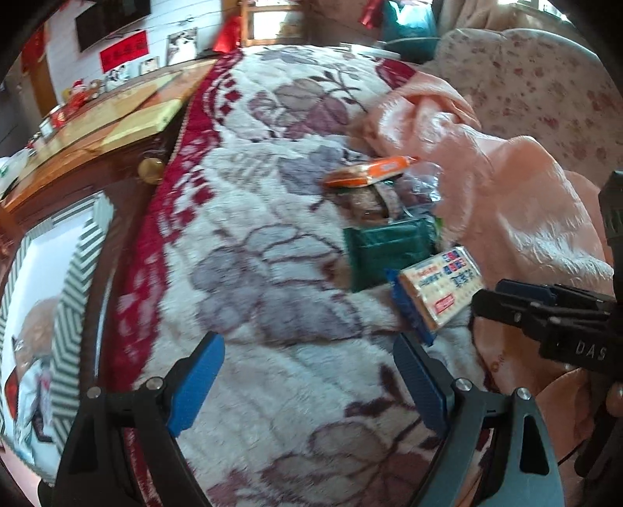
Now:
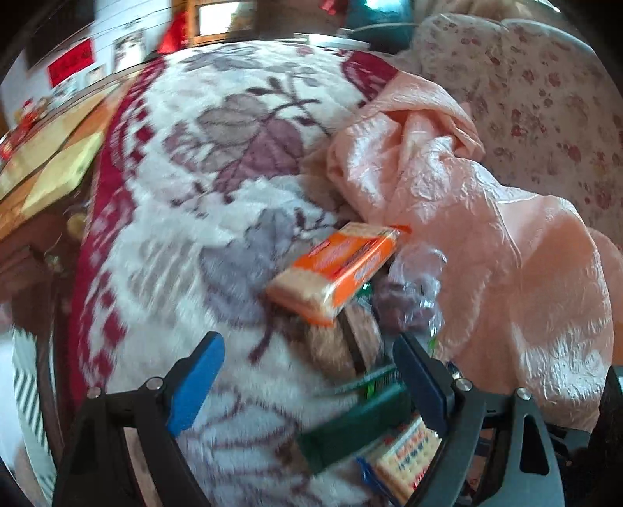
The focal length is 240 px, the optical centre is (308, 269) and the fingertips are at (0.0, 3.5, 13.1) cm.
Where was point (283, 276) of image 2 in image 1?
[335, 170]
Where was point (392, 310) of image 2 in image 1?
[406, 189]
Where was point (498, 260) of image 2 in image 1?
[477, 166]
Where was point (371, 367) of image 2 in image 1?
[393, 220]
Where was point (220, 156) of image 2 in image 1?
[289, 117]
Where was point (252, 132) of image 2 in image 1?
[313, 104]
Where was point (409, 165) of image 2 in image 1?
[419, 125]
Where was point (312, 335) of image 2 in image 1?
[354, 196]
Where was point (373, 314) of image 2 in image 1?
[394, 190]
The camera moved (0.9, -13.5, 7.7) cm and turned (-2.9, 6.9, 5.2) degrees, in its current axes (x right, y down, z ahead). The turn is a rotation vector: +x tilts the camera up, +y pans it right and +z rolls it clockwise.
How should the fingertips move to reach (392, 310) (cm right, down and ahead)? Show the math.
In image 1: (406, 189)
Lens distortion: too large to triangulate
Estimated depth ≈ 16.0 cm
Right of the camera ≈ 5.9 cm
Down from the camera ≈ 2.9 cm
From the fingertips = (right, down, depth) − fingertips = (5.9, 2.9, 16.0) − (0.0, 3.5, 13.1) = (5.9, -0.6, 2.9) cm
Between the fingers? no
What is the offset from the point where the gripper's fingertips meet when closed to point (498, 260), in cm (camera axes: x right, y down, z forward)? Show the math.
In image 1: (477, 166)
Lens distortion: too large to triangulate
Estimated depth ≈ 14.1 cm
Right of the camera ≈ 14.6 cm
Down from the camera ≈ -0.6 cm
From the fingertips = (right, down, depth) − fingertips = (14.6, -0.6, 14.1) − (0.0, 3.5, 13.1) = (14.6, -4.1, 1.0) cm
Between the fingers? no
